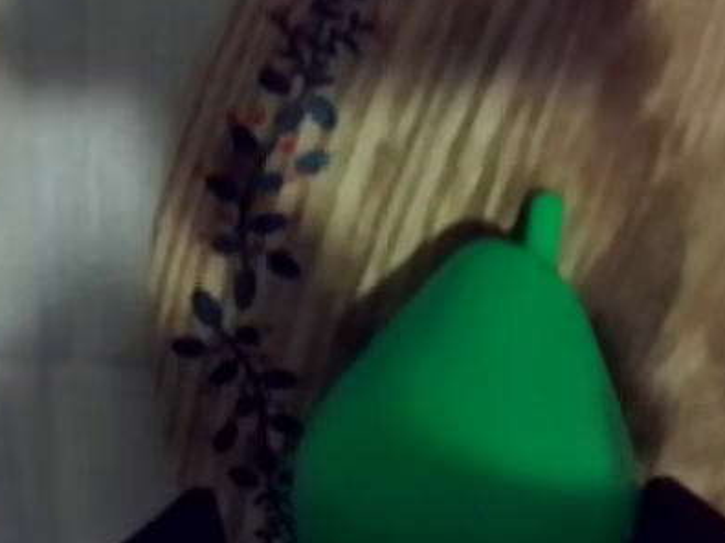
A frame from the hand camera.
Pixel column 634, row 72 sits 0.157 m from the camera.
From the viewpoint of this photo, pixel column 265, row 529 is 0.195 m away.
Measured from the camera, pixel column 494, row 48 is 0.158 m away.
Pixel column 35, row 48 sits 0.166 m from the camera.
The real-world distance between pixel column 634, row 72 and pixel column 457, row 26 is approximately 0.044 m.
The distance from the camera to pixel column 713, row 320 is 0.171 m.
